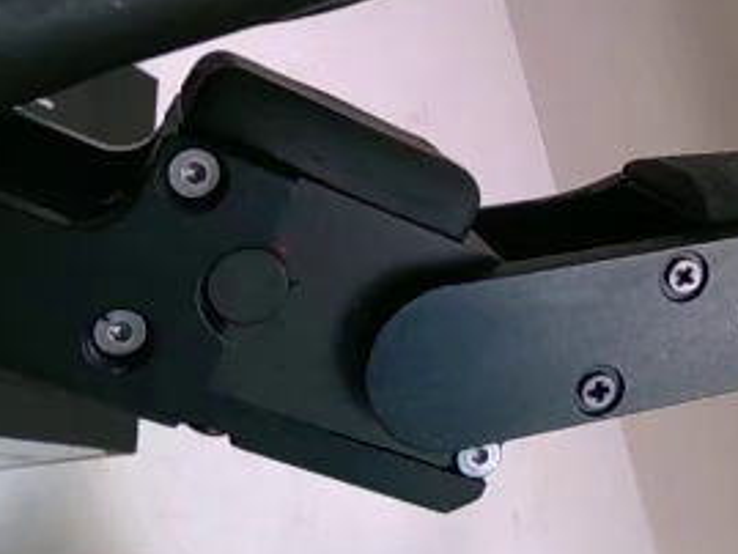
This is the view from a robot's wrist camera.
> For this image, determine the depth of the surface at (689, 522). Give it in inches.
approx. 30.3 in
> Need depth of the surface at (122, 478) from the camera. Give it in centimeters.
approx. 30.6 cm
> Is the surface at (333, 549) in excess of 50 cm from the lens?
no
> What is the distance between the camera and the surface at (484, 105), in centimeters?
approx. 59.8 cm
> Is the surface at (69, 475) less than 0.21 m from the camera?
no
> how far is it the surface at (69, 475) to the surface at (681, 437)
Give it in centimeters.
approx. 53.3 cm
